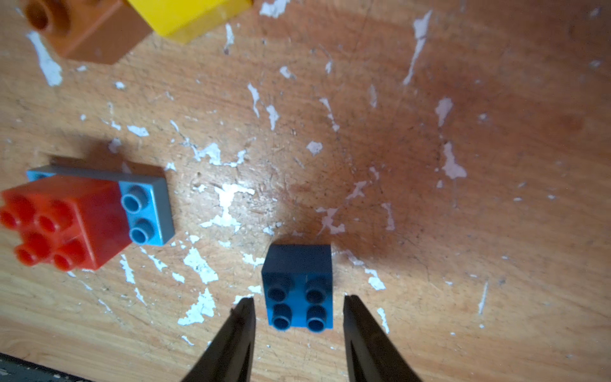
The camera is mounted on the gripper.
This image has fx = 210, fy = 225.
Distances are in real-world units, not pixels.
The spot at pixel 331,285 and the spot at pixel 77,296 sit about 7 inches from each other.
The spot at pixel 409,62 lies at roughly 3 inches from the camera.
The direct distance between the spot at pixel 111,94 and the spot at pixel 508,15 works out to 6 inches.
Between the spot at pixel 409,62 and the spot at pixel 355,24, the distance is 1 inch.
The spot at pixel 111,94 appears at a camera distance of 4 inches.
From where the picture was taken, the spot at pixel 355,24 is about 3 inches away.
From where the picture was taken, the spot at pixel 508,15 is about 3 inches away.
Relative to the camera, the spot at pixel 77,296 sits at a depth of 6 inches.
